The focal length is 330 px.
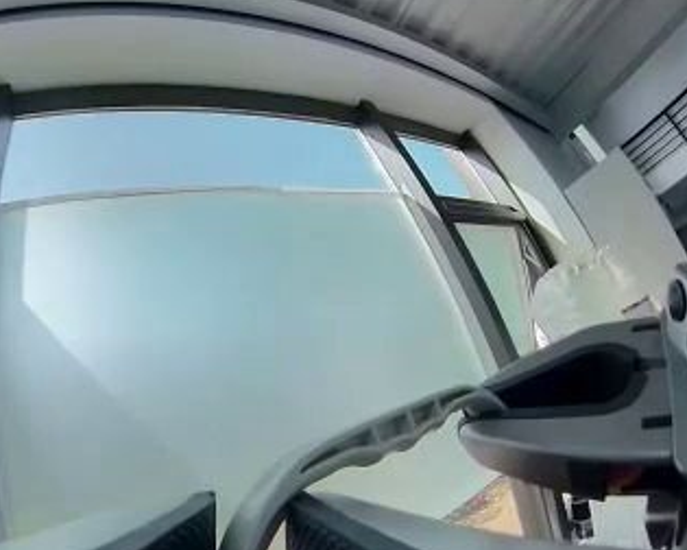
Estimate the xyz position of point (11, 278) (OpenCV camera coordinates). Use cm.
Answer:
(-83.8, -3.0, 57.7)

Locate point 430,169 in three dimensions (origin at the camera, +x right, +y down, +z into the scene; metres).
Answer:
(0.504, -0.599, 1.936)

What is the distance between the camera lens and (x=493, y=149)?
2.17m

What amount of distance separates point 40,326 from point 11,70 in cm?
102.3

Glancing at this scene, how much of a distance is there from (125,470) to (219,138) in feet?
3.94

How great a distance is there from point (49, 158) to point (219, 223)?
25.65 inches

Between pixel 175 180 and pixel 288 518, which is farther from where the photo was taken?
pixel 175 180

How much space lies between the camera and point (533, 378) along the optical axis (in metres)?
0.17

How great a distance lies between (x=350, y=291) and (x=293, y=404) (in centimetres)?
43.6

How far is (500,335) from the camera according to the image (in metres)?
1.24

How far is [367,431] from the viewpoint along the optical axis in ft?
0.38

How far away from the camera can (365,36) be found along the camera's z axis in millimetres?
1493

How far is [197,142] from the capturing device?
45.30 inches

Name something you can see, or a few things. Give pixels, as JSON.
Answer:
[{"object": "window", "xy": [199, 321]}]

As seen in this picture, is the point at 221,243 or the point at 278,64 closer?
the point at 221,243

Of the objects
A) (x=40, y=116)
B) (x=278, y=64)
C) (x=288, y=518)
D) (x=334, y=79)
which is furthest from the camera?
(x=334, y=79)

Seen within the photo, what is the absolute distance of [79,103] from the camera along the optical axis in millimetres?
955

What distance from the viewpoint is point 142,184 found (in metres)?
0.94
